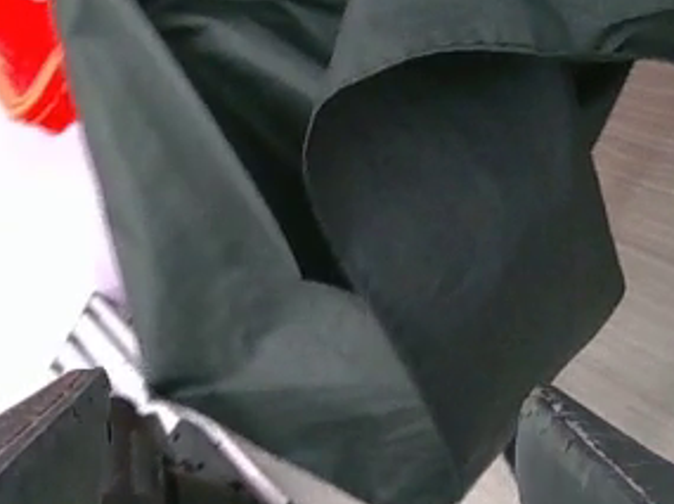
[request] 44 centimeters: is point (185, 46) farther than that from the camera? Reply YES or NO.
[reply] NO
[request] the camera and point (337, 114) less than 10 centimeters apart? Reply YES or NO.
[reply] NO
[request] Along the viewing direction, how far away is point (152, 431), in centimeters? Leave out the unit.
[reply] 53.4
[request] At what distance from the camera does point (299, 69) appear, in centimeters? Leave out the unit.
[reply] 20.9
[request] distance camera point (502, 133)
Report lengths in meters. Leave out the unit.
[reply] 0.184
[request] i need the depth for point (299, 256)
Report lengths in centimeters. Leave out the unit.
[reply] 21.2
